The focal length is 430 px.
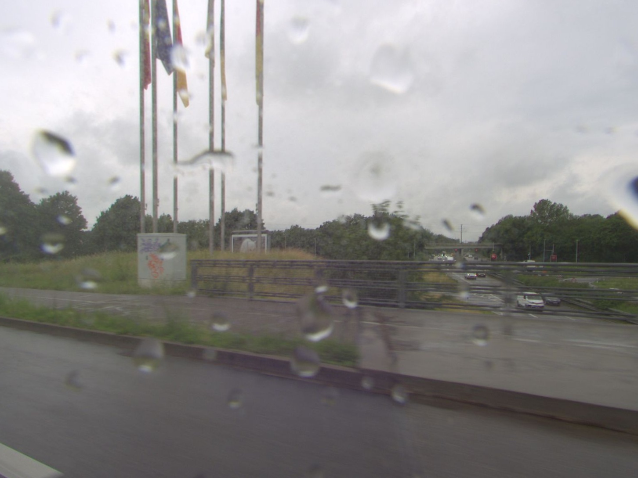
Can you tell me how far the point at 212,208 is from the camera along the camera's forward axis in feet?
83.1

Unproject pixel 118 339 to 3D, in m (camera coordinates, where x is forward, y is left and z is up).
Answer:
(7.56, 3.59, -1.74)

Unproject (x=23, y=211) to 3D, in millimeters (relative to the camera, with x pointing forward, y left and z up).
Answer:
(58864, 41096, 3663)

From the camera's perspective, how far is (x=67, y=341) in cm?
754

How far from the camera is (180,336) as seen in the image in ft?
23.3

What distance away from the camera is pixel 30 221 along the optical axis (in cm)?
6170

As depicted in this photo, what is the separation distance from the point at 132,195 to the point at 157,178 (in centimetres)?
5901

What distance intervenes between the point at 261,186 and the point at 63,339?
20.5 m

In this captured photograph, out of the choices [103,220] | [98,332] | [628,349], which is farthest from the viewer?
[103,220]

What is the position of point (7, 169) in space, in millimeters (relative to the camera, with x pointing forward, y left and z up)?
(61486, 45089, 9702)

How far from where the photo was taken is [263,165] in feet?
92.5

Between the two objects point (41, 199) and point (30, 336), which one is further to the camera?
point (41, 199)

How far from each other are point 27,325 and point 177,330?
451 cm

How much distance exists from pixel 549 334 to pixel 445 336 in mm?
1646

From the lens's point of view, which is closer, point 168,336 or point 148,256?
point 168,336

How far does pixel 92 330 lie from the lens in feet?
26.4

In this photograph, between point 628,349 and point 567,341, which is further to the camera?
point 567,341

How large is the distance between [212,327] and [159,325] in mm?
1315

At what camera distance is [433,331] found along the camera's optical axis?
728 centimetres

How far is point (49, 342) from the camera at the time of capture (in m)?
7.42

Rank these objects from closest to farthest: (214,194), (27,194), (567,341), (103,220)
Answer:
1. (567,341)
2. (214,194)
3. (27,194)
4. (103,220)

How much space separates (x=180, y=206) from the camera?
105 feet

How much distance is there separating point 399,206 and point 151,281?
9672 mm
